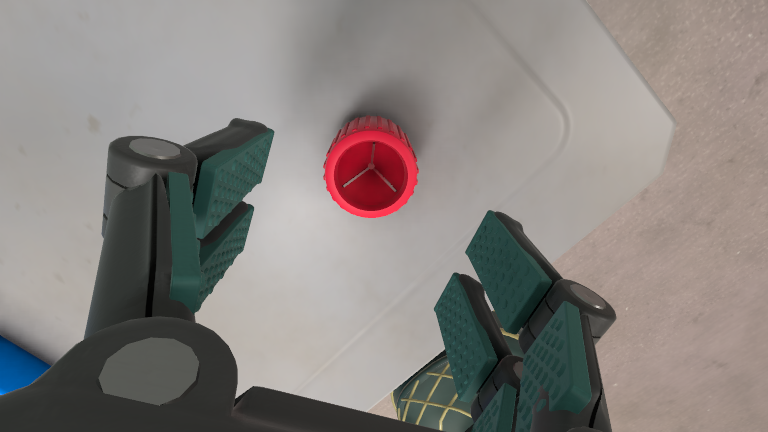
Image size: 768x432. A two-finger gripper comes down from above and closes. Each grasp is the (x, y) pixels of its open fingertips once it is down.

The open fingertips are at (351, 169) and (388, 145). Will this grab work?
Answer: No

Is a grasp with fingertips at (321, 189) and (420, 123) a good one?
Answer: Yes

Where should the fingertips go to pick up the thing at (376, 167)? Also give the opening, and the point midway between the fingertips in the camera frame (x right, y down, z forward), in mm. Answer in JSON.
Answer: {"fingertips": [[310, 159], [431, 161]], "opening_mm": 76, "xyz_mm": [-8, -35, 225]}

